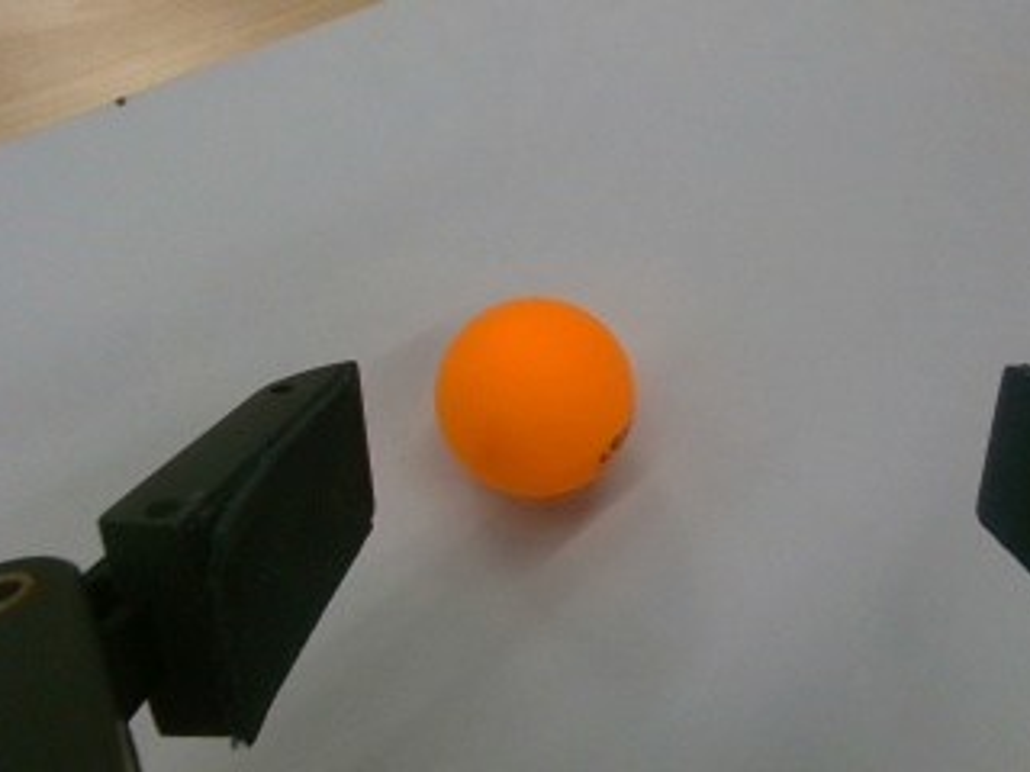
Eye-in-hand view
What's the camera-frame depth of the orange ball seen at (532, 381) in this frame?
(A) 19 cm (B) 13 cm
(B)
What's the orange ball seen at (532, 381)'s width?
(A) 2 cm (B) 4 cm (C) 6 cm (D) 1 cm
(B)
